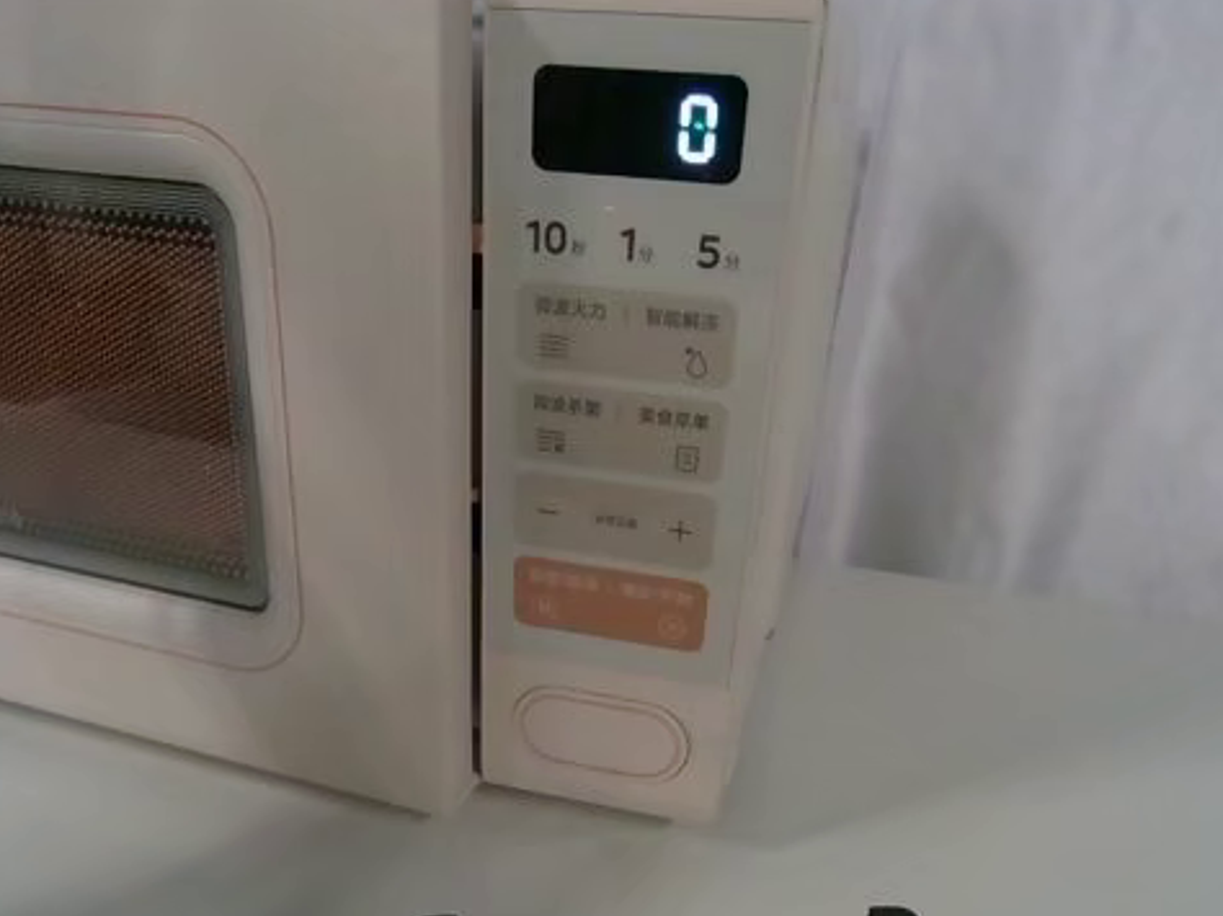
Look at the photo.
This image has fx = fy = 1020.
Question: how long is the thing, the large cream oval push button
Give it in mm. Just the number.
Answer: 55

